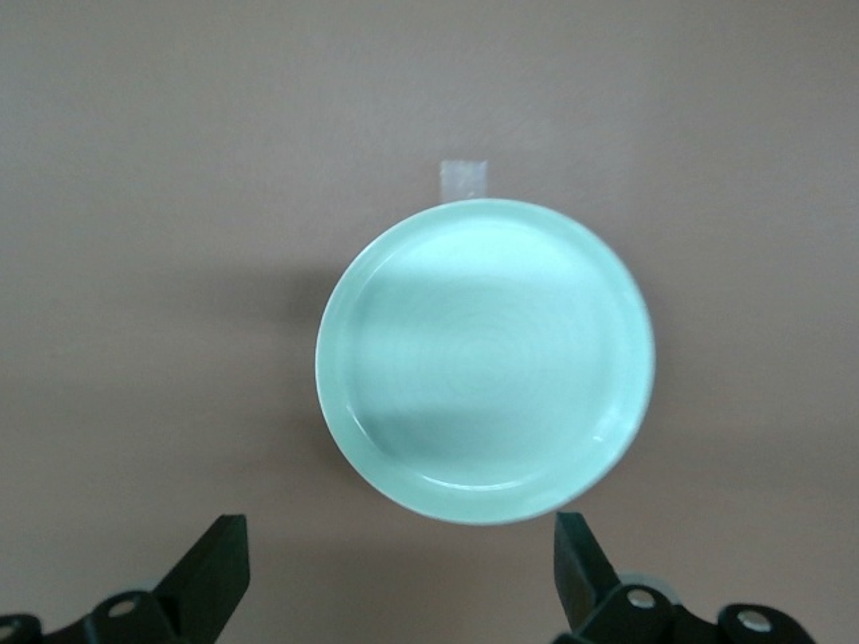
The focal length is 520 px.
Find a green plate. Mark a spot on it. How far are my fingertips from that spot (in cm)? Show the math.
Where the fingertips would meet: at (401, 524), depth ~ 16.4 cm
Green plate: at (485, 348), depth ~ 29.7 cm
Forward = object depth - fingertip depth = 29.7 - 16.4 = 13.3 cm
Right of the fingertips ~ 4.0 cm
Down from the fingertips ~ -5.1 cm
Straight-line distance = sqrt(forward**2 + right**2 + down**2) = sqrt(13.3**2 + 4.0**2 + (-5.1)**2) = 14.8 cm
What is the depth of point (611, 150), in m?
0.279
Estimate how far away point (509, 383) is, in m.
0.302
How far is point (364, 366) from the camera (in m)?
0.296
